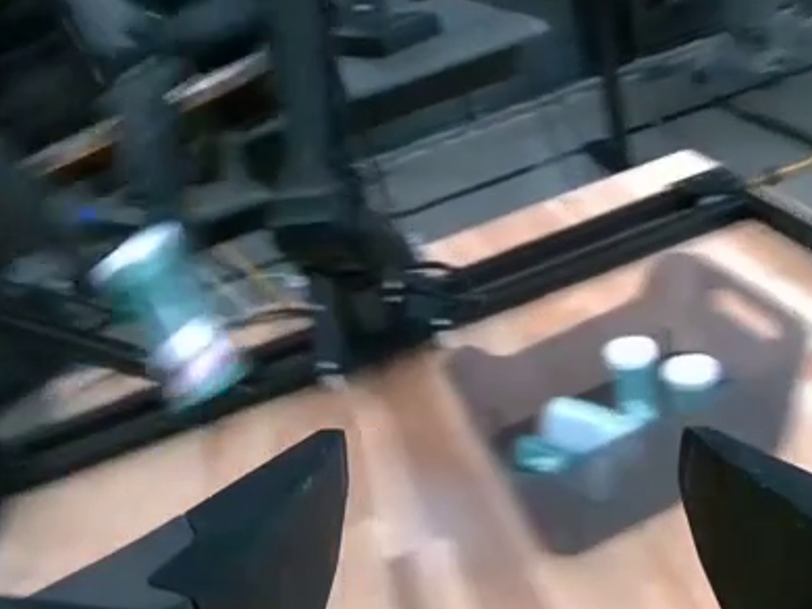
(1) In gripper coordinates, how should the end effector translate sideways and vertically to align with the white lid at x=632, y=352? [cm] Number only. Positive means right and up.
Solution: [+9.8, -10.3]
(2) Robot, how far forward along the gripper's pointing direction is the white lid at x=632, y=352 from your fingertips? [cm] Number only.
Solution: 30.2
